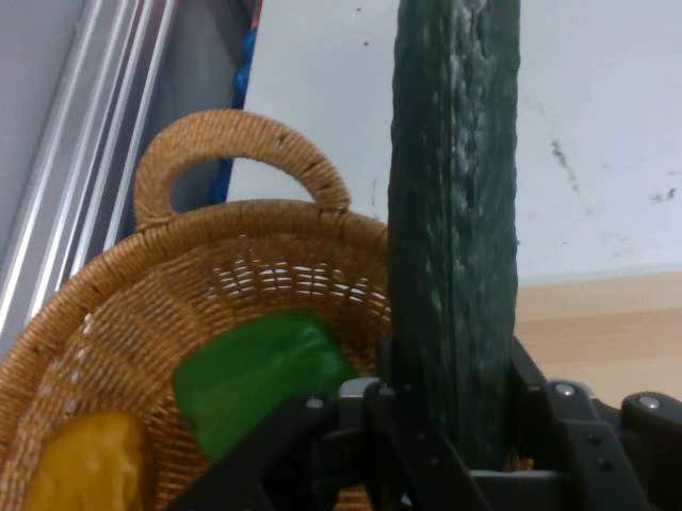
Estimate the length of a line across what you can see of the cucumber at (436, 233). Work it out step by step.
Real span ≈ 3.0 cm
Edges: (390, 233), (515, 234)
Apparent span = √((515 - 390)² + (234 - 233)²) = 125 px
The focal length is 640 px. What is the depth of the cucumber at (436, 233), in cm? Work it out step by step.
Distance from the camera = focal length × real span / apparent span = 640 × 3.0 / 125 = 15.4 cm
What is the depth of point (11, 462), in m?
0.311
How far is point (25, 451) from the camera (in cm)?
31.5
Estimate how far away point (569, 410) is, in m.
0.125
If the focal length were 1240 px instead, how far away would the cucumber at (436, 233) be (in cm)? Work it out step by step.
Distance from the camera = focal length × real span / apparent span = 1240 × 3.0 / 125 = 29.8 cm
